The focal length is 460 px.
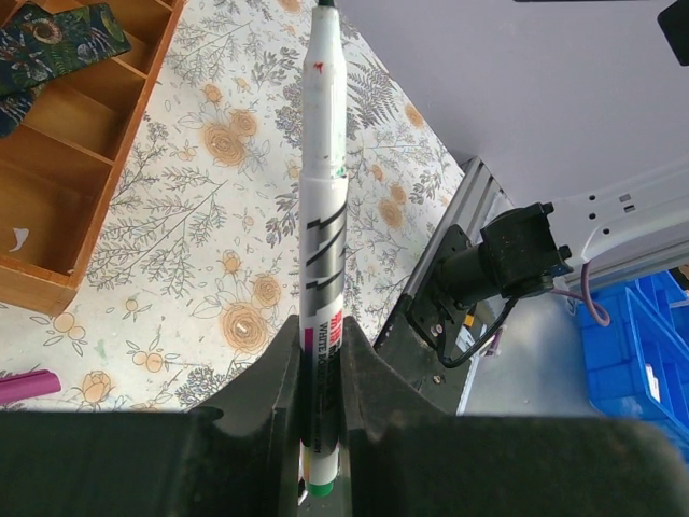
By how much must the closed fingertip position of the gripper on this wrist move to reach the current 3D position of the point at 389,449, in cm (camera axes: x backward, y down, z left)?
(11.5, -0.7, -1.1)

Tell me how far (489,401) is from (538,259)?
0.622 feet

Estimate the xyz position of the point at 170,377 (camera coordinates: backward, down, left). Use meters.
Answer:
(-0.308, 0.081, 0.118)

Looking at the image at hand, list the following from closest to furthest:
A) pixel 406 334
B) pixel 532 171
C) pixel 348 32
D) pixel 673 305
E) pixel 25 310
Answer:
pixel 25 310 < pixel 406 334 < pixel 348 32 < pixel 532 171 < pixel 673 305

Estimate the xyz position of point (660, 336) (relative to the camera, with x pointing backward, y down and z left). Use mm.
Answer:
(-835, 139, -562)

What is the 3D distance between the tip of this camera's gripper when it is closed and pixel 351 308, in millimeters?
304

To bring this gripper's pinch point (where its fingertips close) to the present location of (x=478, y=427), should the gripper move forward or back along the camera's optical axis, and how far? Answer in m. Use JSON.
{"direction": "back", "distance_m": 0.116}

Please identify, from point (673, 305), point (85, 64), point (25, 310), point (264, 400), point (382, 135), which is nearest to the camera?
point (264, 400)

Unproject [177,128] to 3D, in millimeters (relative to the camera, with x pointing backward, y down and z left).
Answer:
(-392, -111, 144)

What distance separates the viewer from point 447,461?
3.1cm

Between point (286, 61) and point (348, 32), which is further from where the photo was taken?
point (348, 32)

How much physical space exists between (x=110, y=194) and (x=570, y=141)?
0.676 m

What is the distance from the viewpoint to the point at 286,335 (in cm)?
11.7

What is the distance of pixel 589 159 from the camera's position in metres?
0.726

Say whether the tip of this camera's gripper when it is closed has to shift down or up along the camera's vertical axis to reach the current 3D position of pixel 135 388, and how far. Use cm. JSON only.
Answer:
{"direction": "down", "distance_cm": 6.2}

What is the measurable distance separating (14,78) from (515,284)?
447mm

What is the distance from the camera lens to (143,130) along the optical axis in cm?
36.9

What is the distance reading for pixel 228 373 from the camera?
0.339 metres

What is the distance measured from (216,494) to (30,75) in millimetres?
312

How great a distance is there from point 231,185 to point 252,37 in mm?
207

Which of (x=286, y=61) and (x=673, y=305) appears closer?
(x=286, y=61)

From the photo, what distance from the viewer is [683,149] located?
0.668 m

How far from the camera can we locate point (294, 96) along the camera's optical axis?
1.704 feet

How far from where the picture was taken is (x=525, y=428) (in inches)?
1.31

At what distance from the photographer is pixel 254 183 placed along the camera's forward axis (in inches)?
16.86

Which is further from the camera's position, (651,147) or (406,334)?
(651,147)

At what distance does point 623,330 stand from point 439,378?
1.356 feet
